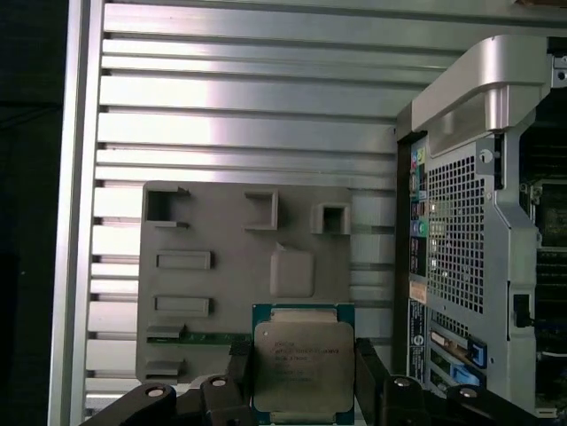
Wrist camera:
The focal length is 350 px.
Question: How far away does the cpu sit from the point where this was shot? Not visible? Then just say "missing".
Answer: About 14.9cm

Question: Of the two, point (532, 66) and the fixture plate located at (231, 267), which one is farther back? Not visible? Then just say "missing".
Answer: The fixture plate located at (231, 267)

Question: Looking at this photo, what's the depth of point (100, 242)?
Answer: About 36.9cm

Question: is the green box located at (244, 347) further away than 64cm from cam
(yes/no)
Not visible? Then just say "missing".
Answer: missing

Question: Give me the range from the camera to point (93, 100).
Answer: About 37.3cm

